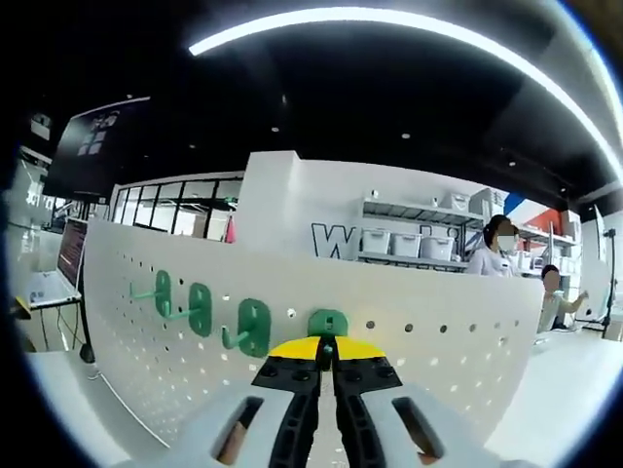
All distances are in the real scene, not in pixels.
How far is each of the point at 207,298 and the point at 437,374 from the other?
0.593 ft

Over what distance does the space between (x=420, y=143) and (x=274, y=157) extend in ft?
6.599

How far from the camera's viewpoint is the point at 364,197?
207.9 centimetres

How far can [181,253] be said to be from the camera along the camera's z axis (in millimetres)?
146

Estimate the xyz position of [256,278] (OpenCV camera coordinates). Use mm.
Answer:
(-45, 26, 133)

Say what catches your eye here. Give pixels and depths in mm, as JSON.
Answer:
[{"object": "pegboard", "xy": [438, 340], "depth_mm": 111}]

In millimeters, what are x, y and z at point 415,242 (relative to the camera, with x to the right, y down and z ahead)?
(941, 28, 1967)

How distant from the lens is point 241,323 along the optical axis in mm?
130

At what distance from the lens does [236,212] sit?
8.815 feet

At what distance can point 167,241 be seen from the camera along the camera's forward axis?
0.150 m

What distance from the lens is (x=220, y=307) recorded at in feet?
0.442

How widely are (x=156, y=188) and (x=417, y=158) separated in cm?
570.7

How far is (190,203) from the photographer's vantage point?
364.5 centimetres

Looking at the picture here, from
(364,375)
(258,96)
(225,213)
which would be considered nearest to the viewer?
(364,375)

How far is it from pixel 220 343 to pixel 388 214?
8.321 feet

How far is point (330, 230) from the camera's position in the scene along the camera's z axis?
270.8cm

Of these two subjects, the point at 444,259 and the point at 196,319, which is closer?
the point at 196,319
